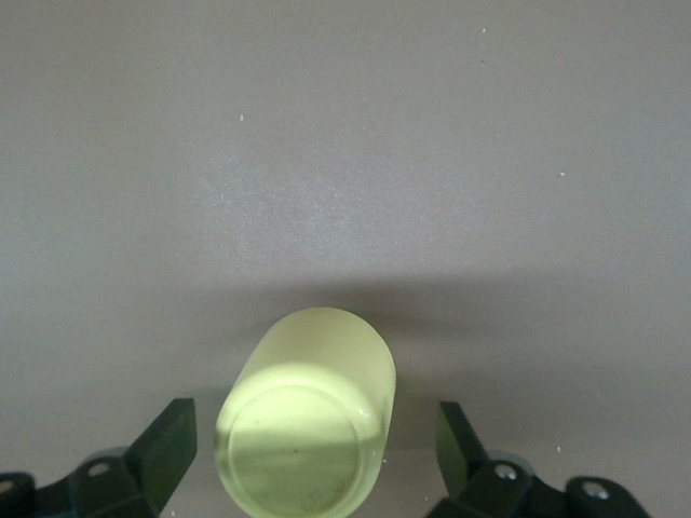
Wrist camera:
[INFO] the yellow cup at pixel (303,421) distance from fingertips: 3 centimetres.
